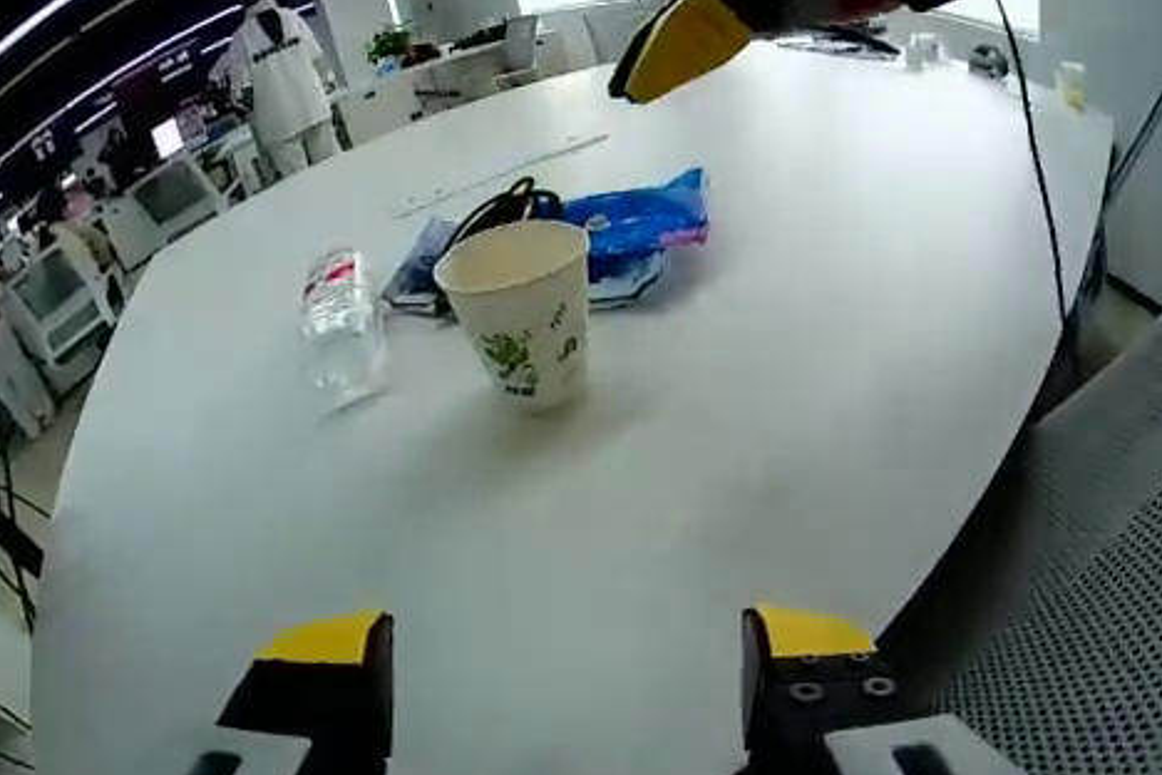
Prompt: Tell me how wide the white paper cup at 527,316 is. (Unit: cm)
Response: approx. 6.0 cm

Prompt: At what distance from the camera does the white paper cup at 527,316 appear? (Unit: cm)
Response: approx. 22.9 cm

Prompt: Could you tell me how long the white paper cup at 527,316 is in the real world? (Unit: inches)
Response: approx. 3.6 in

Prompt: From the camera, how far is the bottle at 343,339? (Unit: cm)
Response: approx. 29.7 cm

